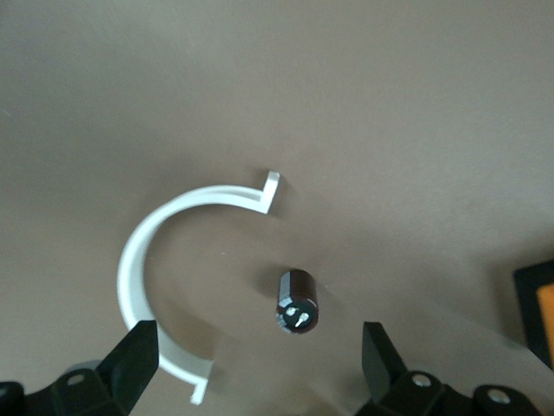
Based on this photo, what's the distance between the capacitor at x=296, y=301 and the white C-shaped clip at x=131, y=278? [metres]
0.128

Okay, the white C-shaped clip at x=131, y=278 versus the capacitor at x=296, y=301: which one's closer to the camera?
capacitor

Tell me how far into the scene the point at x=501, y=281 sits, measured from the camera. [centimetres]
26.5

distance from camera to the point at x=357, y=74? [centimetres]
24.1

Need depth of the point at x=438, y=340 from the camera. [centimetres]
27.9

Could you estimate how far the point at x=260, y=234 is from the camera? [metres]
0.269

